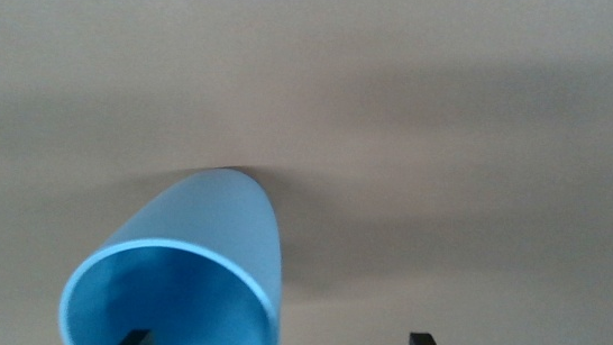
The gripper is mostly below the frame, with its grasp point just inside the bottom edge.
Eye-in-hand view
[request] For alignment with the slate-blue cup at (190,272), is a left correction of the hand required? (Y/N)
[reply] Y
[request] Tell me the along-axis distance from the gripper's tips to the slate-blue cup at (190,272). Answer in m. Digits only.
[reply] 0.073
